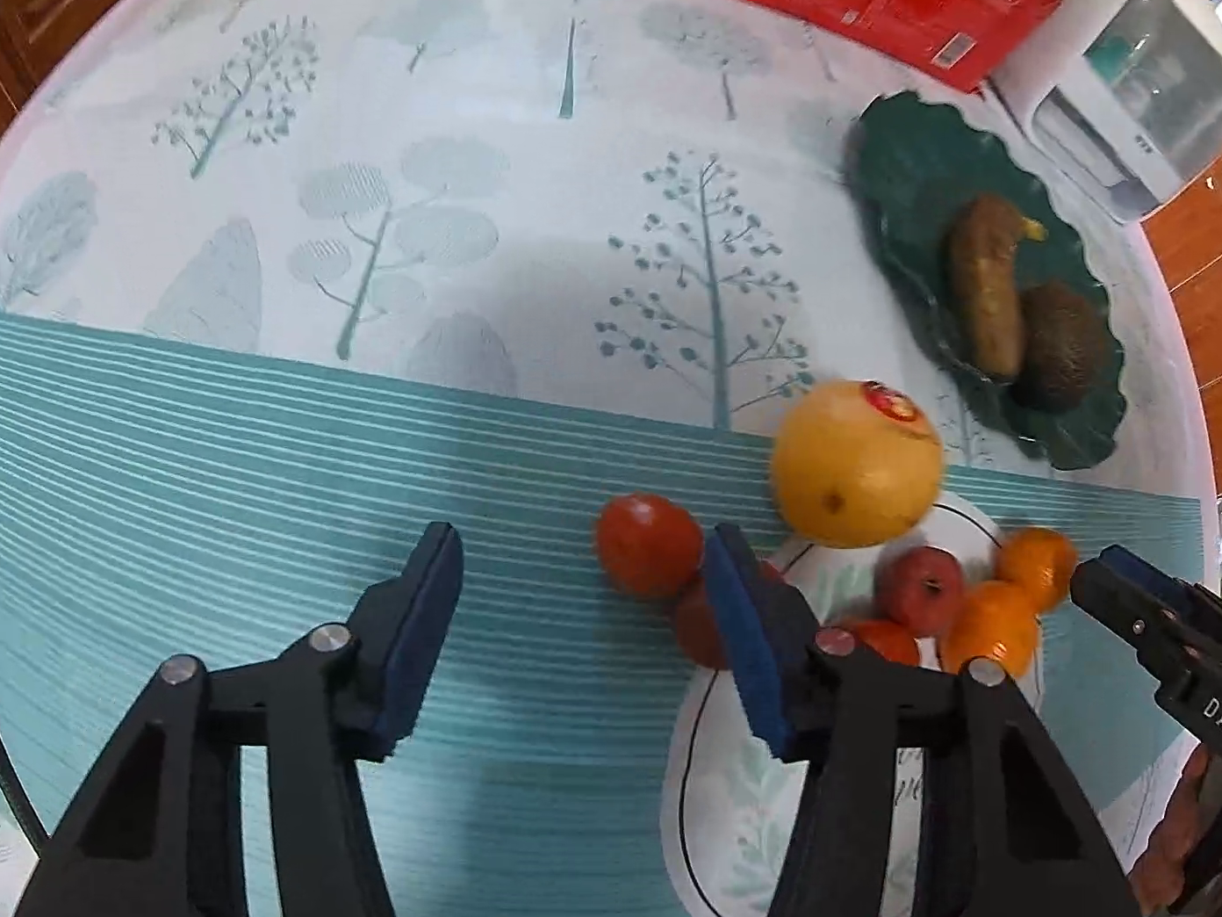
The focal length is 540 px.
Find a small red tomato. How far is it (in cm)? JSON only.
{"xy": [649, 543], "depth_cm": 13.9}
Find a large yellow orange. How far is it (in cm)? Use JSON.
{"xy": [858, 456], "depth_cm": 13.1}
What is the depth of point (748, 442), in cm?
17.9
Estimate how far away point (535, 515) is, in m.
0.159
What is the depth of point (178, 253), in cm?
16.6
